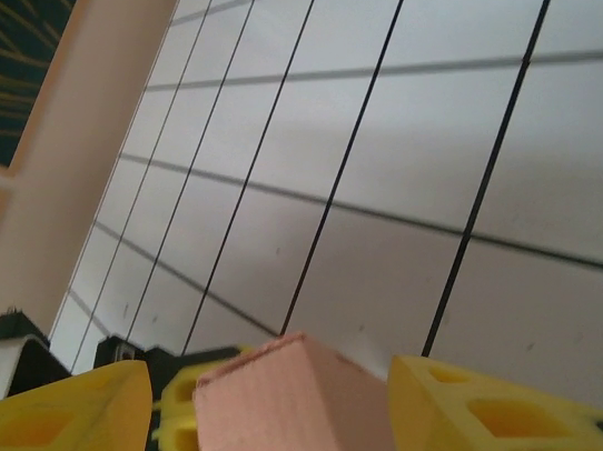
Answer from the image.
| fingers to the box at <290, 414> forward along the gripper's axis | 0.011 m |
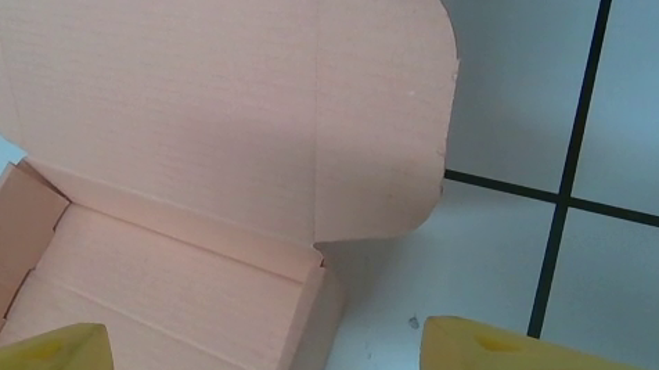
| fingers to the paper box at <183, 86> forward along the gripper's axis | 0.099 m |
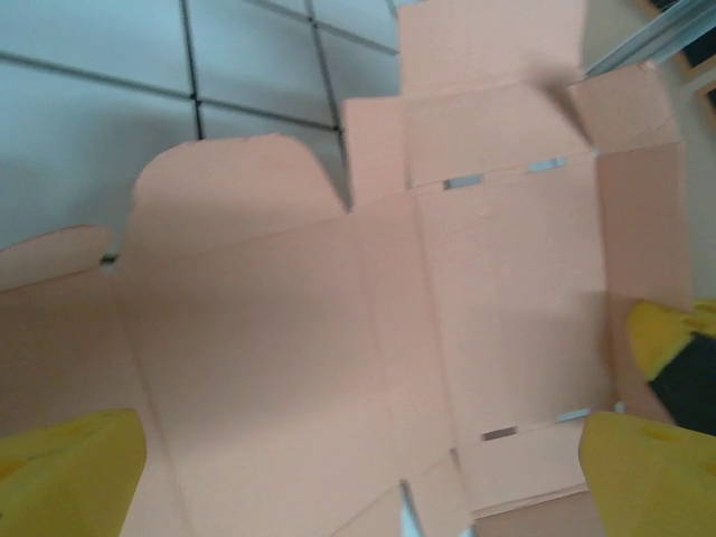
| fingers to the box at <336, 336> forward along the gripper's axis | 0.100 m |
